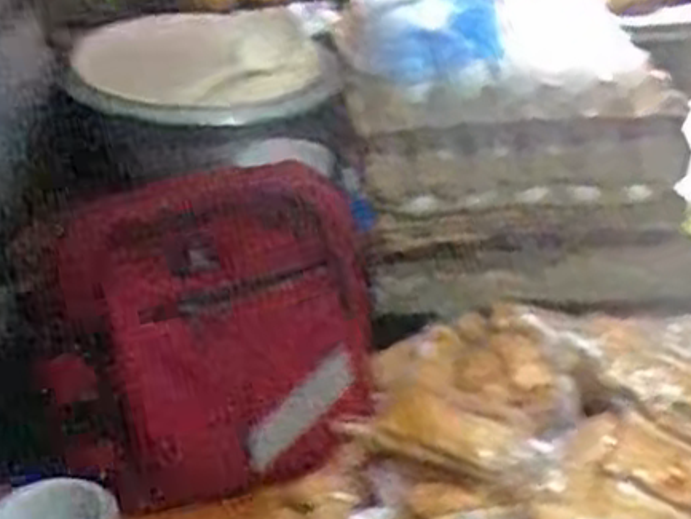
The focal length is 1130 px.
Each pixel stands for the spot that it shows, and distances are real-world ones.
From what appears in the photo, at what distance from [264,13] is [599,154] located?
1.381ft

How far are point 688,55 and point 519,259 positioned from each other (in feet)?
1.109

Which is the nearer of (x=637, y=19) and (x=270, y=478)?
(x=270, y=478)

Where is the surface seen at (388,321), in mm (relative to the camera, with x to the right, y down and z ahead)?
(38, 55, 994)

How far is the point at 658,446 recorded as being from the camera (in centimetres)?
79.0

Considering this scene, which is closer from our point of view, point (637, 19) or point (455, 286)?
point (455, 286)

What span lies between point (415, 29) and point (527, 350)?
11.12 inches

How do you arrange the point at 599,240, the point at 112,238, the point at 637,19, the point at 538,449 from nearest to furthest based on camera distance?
the point at 538,449
the point at 112,238
the point at 599,240
the point at 637,19

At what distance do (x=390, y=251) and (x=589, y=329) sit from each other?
180 millimetres

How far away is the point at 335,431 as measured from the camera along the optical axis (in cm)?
84.9

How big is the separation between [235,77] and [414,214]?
0.683 ft

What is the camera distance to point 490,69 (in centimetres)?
94.9

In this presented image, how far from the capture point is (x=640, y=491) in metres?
0.753

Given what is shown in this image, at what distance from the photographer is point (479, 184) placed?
3.089 ft

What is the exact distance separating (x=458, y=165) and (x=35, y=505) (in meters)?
0.420

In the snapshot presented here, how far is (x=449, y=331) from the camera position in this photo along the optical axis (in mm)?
973

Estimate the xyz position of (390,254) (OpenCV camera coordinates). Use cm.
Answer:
(3.8, -0.4, 96.2)

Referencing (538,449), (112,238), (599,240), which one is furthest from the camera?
(599,240)

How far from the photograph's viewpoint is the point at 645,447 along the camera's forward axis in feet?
2.588

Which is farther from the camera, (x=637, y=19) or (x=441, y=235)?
(x=637, y=19)

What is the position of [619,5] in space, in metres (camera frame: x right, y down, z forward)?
(0.281, -0.259, 1.132)

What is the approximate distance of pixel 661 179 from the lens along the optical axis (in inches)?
37.58

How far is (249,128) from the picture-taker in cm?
97.4
